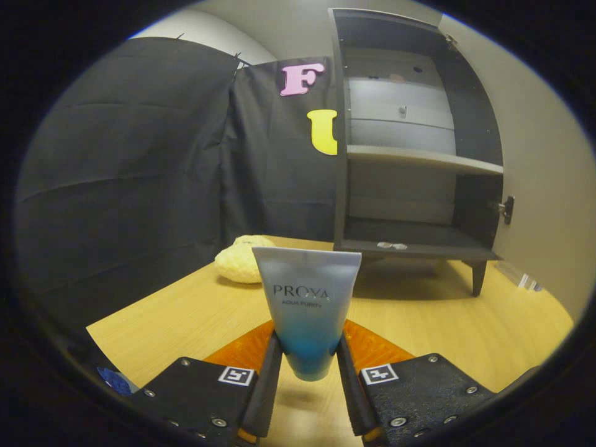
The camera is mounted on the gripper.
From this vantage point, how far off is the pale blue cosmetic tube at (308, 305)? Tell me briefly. I'd say 88 mm.
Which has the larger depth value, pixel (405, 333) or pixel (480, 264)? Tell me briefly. Pixel (480, 264) is the more distant one.
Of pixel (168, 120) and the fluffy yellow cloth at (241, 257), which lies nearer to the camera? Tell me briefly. The fluffy yellow cloth at (241, 257) sits closer.
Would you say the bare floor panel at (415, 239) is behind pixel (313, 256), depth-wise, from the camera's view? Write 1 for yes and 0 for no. 1
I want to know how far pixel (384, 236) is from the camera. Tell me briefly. Looks like 404 mm.
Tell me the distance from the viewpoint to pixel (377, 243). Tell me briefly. Maybe 362 mm.
